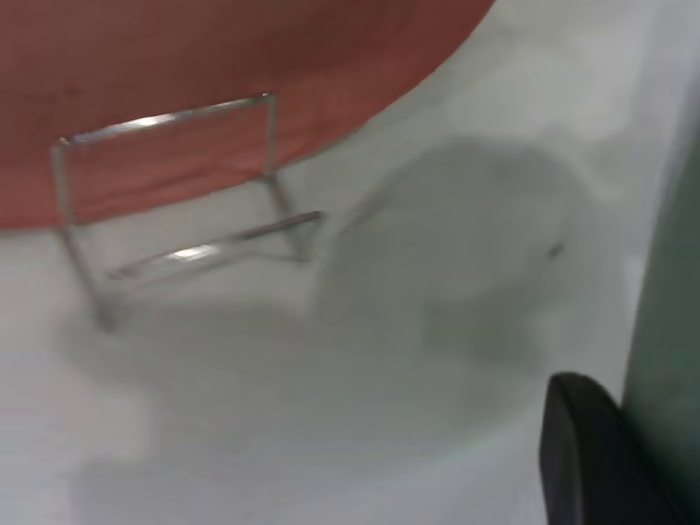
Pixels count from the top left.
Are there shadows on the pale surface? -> Yes, grey shadows fall across the pale surface.
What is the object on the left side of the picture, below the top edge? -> It is a small metal wire rack or stand.
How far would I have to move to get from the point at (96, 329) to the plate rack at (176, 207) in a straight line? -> 4.9 cm.
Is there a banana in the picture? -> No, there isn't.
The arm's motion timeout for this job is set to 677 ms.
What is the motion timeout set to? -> 677 ms
